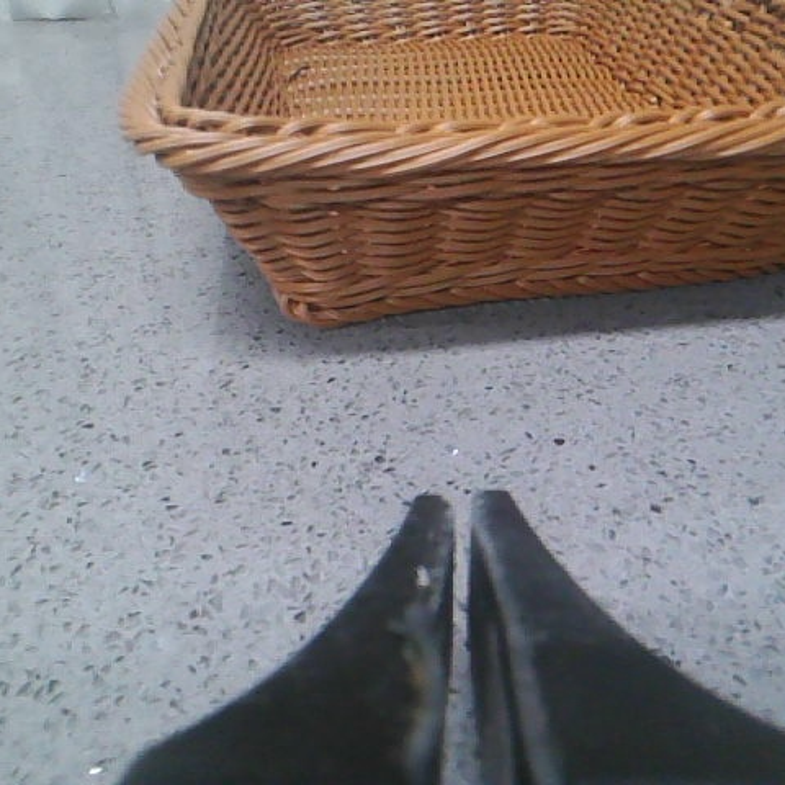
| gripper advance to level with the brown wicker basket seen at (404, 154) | 90 millimetres |
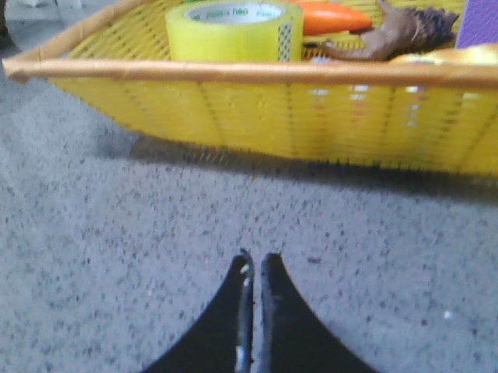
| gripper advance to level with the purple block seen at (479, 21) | 222 millimetres |
